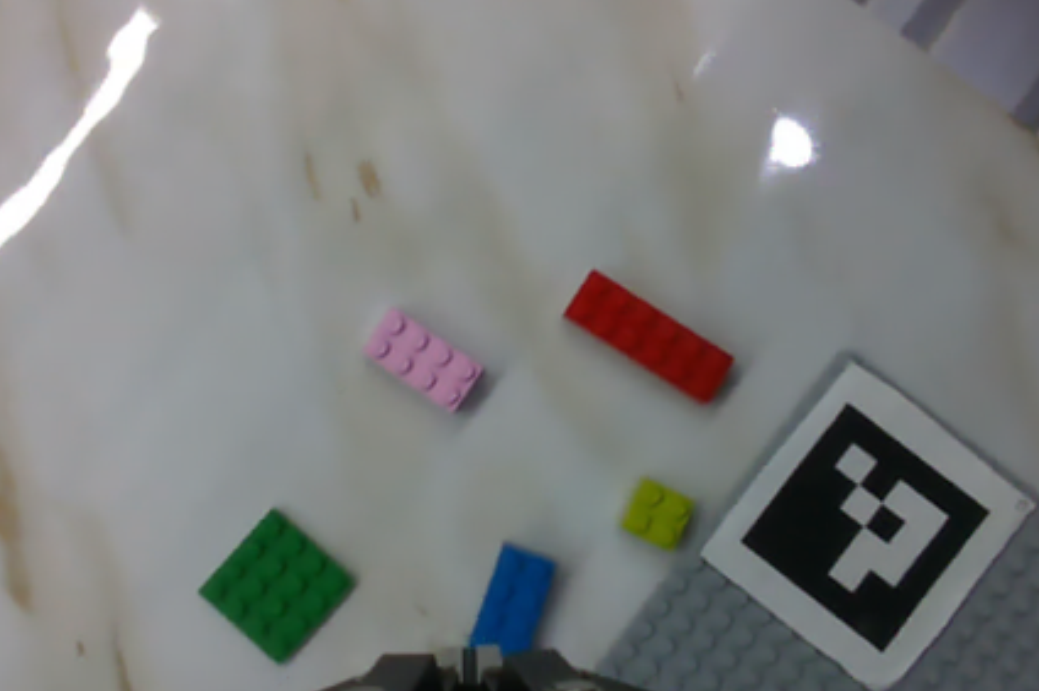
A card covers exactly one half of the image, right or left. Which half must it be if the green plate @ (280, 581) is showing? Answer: Right
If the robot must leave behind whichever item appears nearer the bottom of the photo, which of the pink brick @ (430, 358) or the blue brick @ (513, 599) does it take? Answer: The pink brick
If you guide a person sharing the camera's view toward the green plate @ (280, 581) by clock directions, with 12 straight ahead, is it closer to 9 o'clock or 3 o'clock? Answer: 9 o'clock
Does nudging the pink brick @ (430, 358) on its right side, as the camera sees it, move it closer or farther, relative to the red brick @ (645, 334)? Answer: Farther
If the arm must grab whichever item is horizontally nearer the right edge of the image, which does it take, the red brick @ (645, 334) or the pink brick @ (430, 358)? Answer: The red brick
